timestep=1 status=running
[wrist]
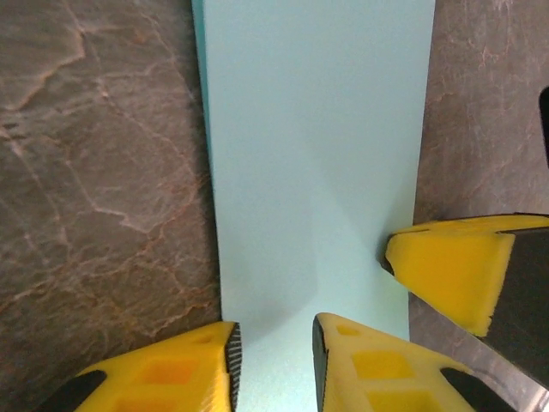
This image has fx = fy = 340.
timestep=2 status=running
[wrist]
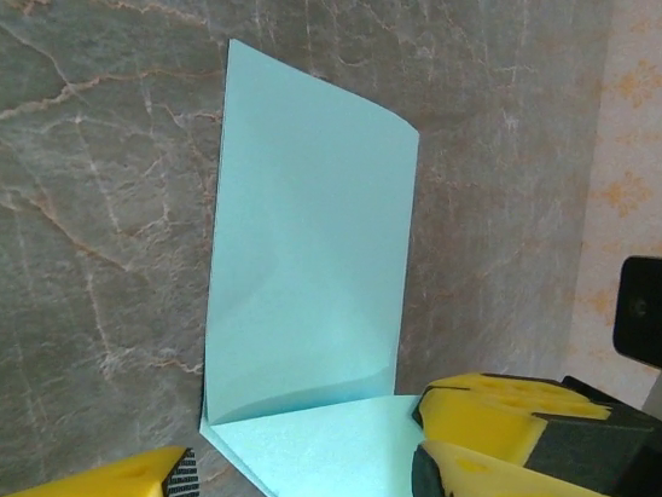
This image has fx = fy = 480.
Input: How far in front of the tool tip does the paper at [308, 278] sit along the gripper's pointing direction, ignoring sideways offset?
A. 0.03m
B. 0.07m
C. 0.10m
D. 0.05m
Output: B.
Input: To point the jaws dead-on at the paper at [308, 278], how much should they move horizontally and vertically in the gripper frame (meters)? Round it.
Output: right 0.00m, up 0.01m
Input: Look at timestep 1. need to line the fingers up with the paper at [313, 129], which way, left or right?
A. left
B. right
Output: B.
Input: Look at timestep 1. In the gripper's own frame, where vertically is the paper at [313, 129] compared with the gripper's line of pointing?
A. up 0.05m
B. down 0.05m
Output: A.
